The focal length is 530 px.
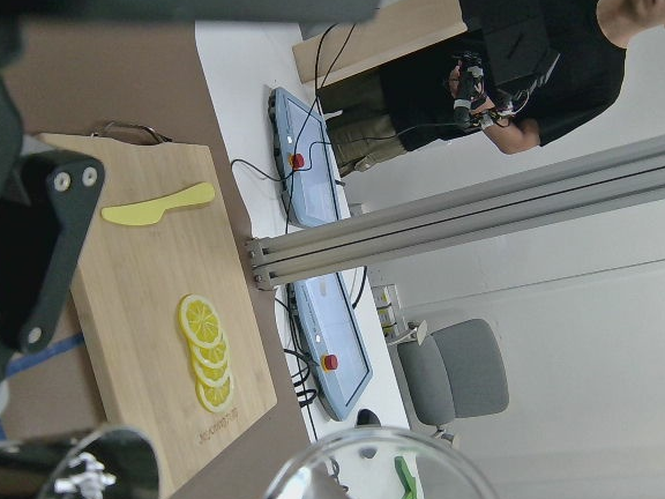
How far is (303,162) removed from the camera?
1079 millimetres

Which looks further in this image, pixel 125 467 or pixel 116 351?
pixel 116 351

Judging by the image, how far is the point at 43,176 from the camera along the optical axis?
0.138m

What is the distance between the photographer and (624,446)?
2469 mm

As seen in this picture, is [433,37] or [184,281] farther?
[433,37]

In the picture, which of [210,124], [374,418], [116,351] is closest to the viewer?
[116,351]

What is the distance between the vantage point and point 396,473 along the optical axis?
167 millimetres

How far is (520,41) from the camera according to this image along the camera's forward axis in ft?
3.647

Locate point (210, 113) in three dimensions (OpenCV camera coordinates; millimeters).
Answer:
(-160, -178, 701)

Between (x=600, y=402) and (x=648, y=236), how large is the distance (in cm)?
79.5

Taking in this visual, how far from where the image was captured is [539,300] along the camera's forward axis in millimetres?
2476

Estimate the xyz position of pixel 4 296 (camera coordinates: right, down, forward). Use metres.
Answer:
(-0.092, 0.013, 0.148)

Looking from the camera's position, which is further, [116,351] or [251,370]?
[251,370]

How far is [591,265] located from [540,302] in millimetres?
273

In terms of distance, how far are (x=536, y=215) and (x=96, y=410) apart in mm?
463

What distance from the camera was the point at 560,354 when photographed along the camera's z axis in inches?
98.08

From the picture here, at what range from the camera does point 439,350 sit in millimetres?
2407

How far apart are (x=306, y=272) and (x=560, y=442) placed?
2.384 meters

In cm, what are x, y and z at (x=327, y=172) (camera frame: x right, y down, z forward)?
(-1.2, -17.7, 123.0)

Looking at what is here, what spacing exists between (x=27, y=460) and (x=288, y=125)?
1.005m

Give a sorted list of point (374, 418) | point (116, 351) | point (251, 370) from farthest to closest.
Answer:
point (374, 418) > point (251, 370) > point (116, 351)

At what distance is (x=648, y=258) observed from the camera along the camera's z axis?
2284 millimetres

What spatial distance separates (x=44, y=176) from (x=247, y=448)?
0.542 meters
